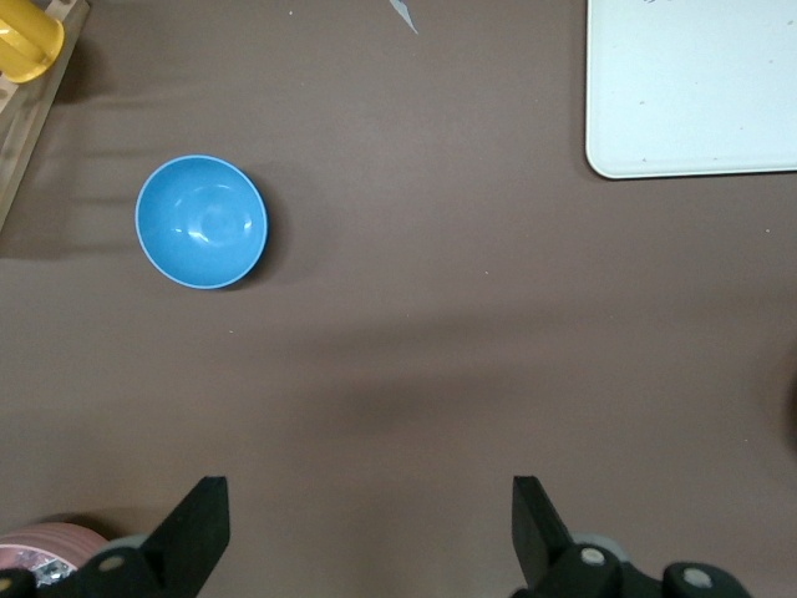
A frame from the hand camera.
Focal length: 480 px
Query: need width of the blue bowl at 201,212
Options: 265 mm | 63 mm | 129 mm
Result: 129 mm
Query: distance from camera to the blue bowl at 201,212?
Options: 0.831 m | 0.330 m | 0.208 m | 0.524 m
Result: 0.524 m
